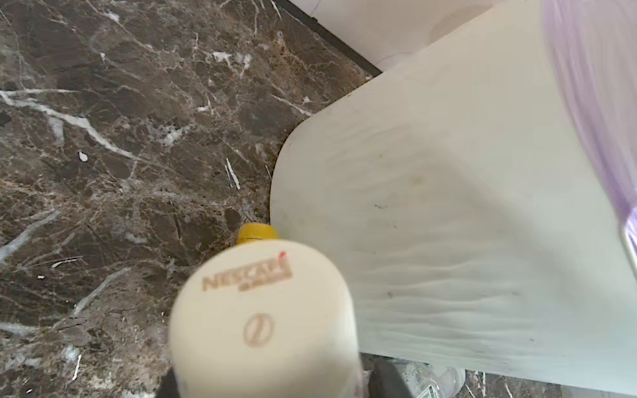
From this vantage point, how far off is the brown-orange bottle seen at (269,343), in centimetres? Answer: around 6.9 centimetres
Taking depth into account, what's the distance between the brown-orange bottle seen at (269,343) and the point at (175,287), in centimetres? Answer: around 25.7 centimetres
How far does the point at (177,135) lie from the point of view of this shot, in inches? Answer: around 12.8 inches
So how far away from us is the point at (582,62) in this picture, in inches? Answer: around 8.0 inches
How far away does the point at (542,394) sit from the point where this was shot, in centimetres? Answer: around 68.3 centimetres
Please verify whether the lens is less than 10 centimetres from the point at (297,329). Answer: yep
